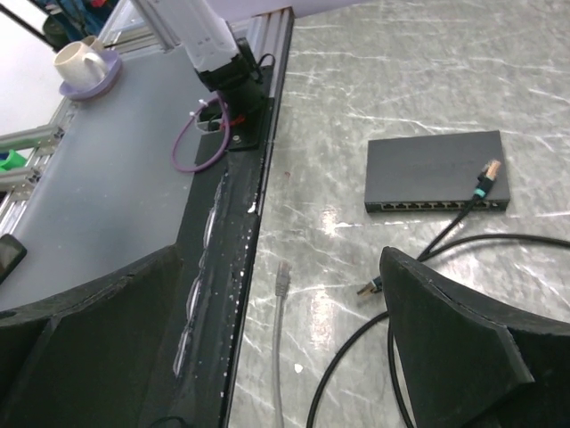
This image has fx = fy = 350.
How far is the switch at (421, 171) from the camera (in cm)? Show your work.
Real size ≈ 16.0 cm
Edges: (366, 172), (507, 170)
Size in the image = √((507 − 366)² + (172 − 170)²) = 141 px
Depth = focal length × real size ÷ size in the image = 350 × 16.0 ÷ 141 = 39.7 cm
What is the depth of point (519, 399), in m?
0.061
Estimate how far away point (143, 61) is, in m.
0.837
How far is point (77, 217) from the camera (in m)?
0.617
